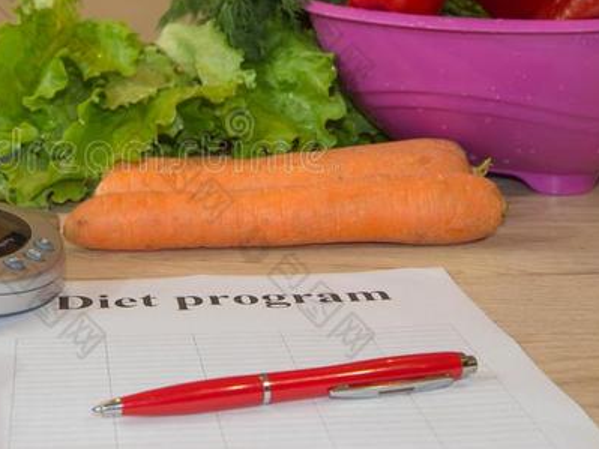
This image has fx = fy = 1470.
How wide is the red pen seen at (299, 385) where the fingers would close on it (cm)? A rough figure will do. 1
Between the orange carrot seen at (294, 213) and the pen clip seen at (391, 388), which object is physically bigger? orange carrot
What's your best estimate of how long the red pen seen at (299, 385) is (cm)? A rough figure will do. 14
For the log: distance between the pen clip seen at (391, 388) and the red pen seen at (299, 385) (cm)? A rough figure will do. 3
